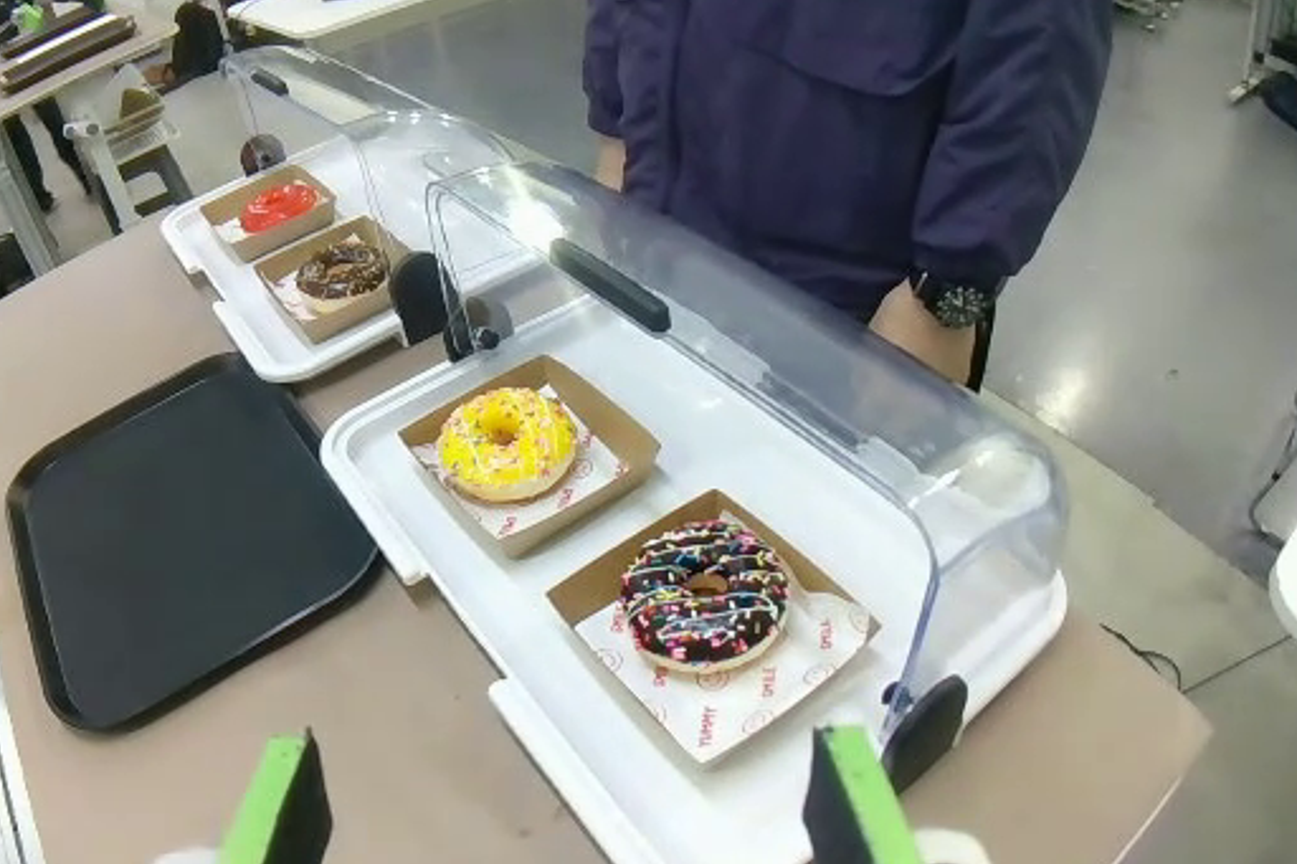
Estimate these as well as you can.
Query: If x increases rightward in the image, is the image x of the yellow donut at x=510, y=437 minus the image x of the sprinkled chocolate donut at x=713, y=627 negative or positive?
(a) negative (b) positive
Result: a
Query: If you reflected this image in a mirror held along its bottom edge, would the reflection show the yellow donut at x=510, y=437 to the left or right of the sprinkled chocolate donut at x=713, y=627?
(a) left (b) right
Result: a
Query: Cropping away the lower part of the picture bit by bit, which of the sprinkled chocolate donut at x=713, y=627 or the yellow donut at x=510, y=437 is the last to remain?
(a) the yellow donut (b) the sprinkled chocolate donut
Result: a
